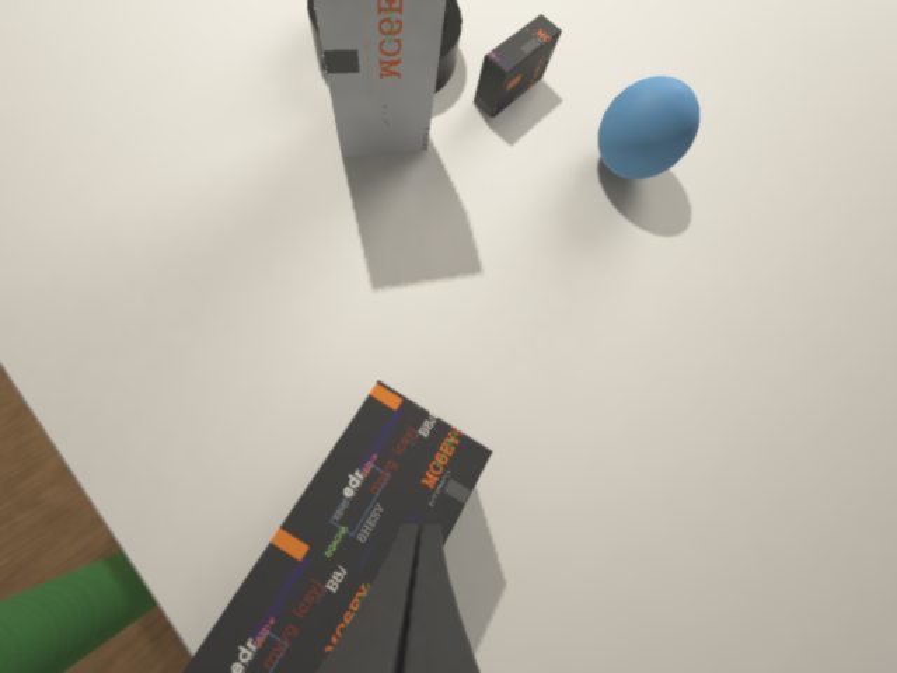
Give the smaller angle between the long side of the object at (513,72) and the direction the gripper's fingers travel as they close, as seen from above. 49 degrees
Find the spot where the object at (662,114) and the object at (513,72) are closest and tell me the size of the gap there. 5.6cm
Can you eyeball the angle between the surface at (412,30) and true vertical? 0 degrees
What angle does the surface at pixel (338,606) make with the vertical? 90 degrees
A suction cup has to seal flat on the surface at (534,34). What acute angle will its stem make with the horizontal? 90 degrees
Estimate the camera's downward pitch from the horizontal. 72 degrees
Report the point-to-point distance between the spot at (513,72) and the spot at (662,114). 9.1cm
